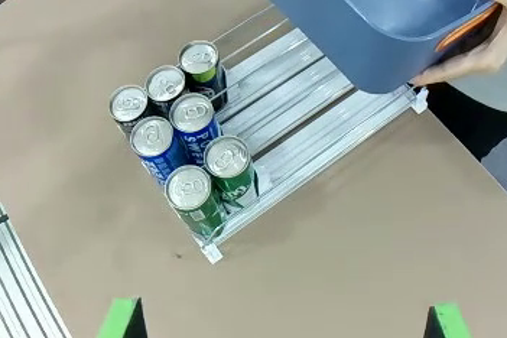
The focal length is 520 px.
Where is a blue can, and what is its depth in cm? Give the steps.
Pixel: (192, 116)
Edges: (180, 136), (215, 120)
Size in pixels = √((215 − 180)² + (136 − 120)²) = 38 px
Actual size ≈ 4.5 cm
Depth = focal length × actual size / size in pixels = 520 × 4.5 / 38 = 61.6 cm
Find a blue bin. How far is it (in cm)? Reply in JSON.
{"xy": [397, 39], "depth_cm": 37.3}
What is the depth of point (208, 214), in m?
0.595
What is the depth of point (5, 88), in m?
0.803
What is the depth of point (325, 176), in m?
0.705
